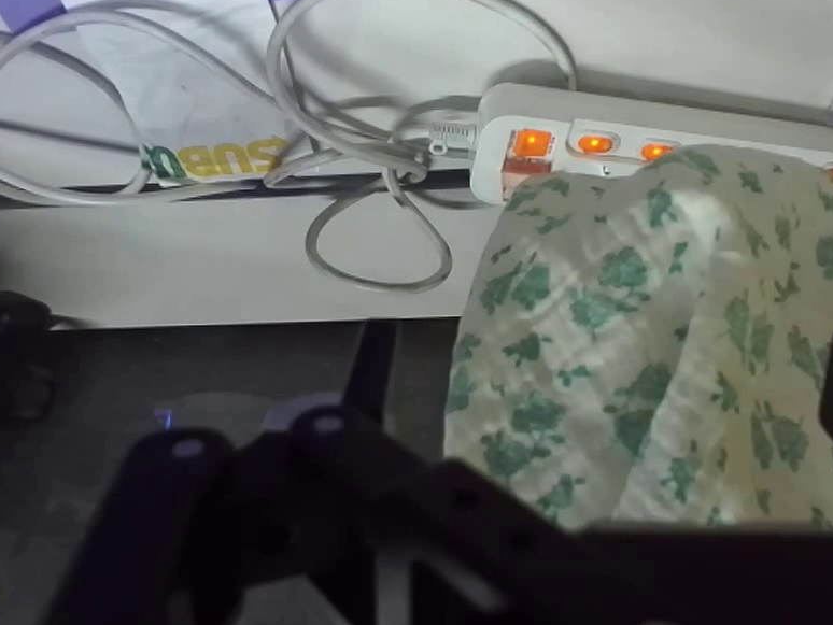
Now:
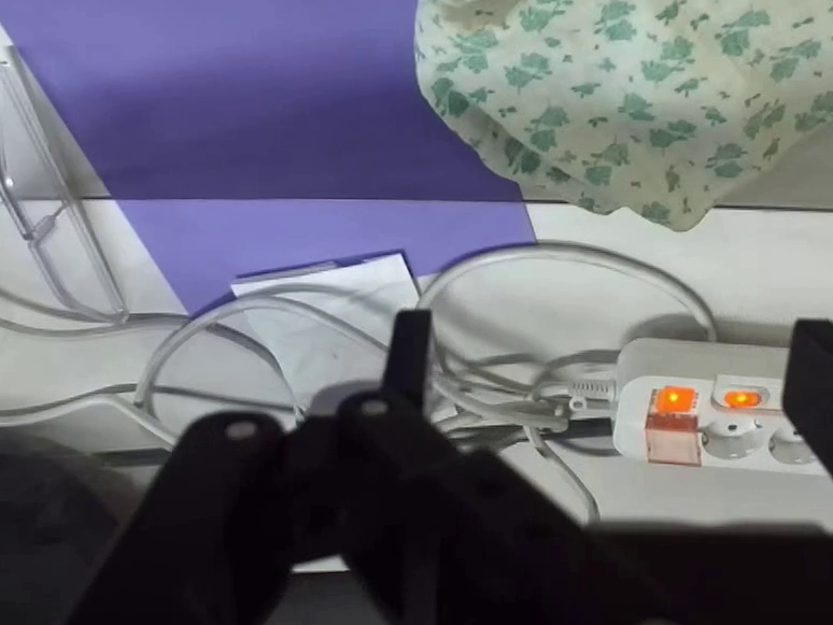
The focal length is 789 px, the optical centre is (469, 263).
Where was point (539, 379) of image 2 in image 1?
[400, 124]
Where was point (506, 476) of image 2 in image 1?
on the gripper
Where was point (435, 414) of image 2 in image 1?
[290, 157]
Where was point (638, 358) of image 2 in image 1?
[500, 102]
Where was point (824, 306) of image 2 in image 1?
[676, 57]
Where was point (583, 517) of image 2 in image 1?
[436, 270]
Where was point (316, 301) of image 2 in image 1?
[162, 20]
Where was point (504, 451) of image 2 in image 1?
[361, 202]
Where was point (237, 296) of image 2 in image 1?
[67, 9]
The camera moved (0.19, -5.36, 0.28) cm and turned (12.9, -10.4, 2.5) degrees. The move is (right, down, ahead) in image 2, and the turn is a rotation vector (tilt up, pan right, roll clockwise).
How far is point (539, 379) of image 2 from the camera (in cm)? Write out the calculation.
Same point in image 1: (400, 124)
Lens distortion: small
With the camera's turn undone = (400, 124) rotated by (-12.9, 10.4, -2.5) degrees = (542, 303)
Disparity in y = 303 - 379 = -76 px
Pixels from centre = 303 - 263 = 40 px
Depth = (focal length · move down - pixels from centre · move ahead) / disparity = (789 · (-5.36) - 40 · 0.28) / (-76) = (-4229.04 - 11.2) / (-76) = -4240.24 / (-76) = 55.8 cm
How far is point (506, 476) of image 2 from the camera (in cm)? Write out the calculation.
Same point in image 1: it moves with the camera, so can't triangulate
Estimated depth ≈ 9.7 cm
